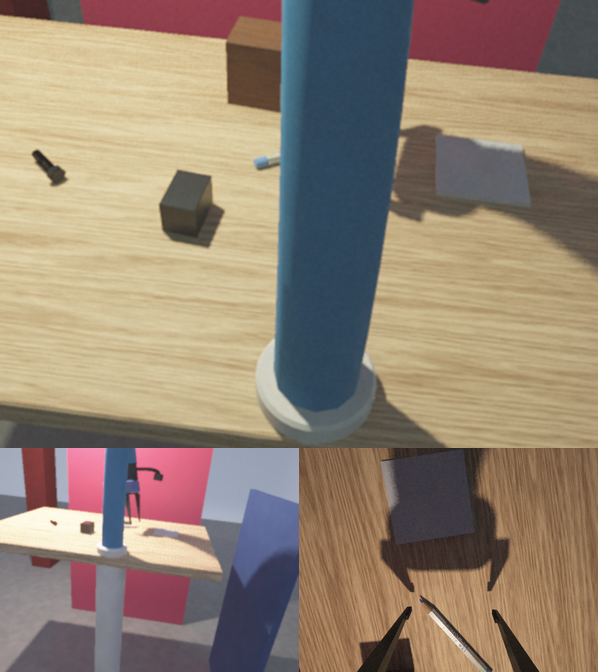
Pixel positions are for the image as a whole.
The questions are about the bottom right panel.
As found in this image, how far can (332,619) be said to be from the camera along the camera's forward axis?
0.650 ft

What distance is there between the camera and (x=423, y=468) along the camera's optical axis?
178 mm

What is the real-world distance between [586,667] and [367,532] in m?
0.33

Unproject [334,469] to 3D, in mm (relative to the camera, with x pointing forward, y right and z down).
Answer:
(181, -129, -103)

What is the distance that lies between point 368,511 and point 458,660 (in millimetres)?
215

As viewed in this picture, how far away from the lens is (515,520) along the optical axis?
0.627 ft

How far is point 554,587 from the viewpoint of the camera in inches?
7.87

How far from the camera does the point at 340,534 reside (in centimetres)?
18.8

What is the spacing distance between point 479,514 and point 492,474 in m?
0.05

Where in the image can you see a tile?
[428,496]

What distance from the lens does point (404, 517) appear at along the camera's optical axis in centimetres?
18.3

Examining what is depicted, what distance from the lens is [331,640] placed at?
0.659ft

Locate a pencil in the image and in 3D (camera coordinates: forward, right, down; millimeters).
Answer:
(455, 638), at (194, 8, 95)

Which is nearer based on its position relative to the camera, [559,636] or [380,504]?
[380,504]

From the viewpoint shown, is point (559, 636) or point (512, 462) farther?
point (559, 636)

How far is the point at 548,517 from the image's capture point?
191 mm

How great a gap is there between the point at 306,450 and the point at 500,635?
1.032 ft

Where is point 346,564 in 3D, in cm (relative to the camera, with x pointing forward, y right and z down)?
(19.2, -12.2, 0.6)
